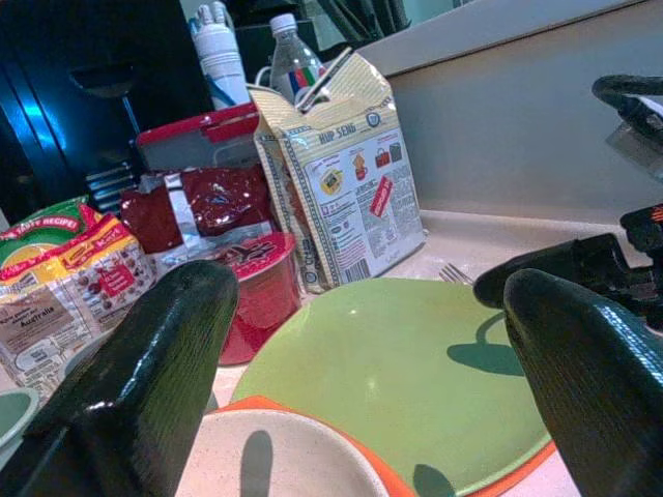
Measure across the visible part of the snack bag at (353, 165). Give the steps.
Physical size: about 15.3 cm
Opposite edges: (272, 191), (406, 150)
Apparent size = sqrt((406 - 272)^2 + (191 - 150)^2) = 140 px
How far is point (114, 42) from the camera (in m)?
0.50
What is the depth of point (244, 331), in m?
0.37
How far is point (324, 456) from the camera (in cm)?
16.9
